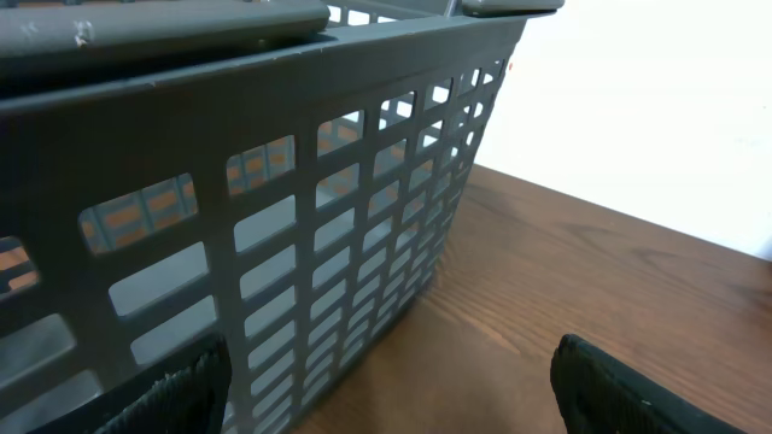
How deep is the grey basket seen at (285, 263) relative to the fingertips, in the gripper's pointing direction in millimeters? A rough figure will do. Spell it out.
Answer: sixty-six millimetres
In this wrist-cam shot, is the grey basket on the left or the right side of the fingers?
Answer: left
